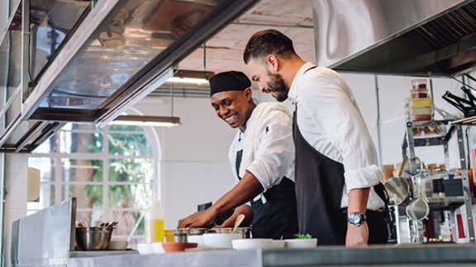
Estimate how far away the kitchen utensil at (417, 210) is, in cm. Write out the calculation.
Opposite edges: (405, 209), (429, 209)
True span ≈ 17.6 cm
Span in pixels = 429 - 405 = 24 px
Focal length ≈ 660 px
Distance = focal length × true span / span in pixels = 660 × 17.6 / 24 = 484.0 cm
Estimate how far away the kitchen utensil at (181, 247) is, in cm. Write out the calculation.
Opposite edges: (162, 247), (197, 245)
True span ≈ 9.3 cm
Span in pixels = √((197 - 162)² + (247 - 245)²) = 35 px
Distance = focal length × true span / span in pixels = 660 × 9.3 / 35 = 175.4 cm
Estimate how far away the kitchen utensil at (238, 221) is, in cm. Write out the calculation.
Opposite edges: (244, 214), (232, 231)
True span ≈ 6.2 cm
Span in pixels = √((244 - 232)² + (231 - 214)²) = 21 px
Distance = focal length × true span / span in pixels = 660 × 6.2 / 21 = 194.9 cm
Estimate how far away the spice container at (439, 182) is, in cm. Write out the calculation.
Opposite edges: (441, 168), (436, 196)
True span ≈ 21.5 cm
Span in pixels = √((441 - 436)² + (196 - 168)²) = 28 px
Distance = focal length × true span / span in pixels = 660 × 21.5 / 28 = 506.8 cm
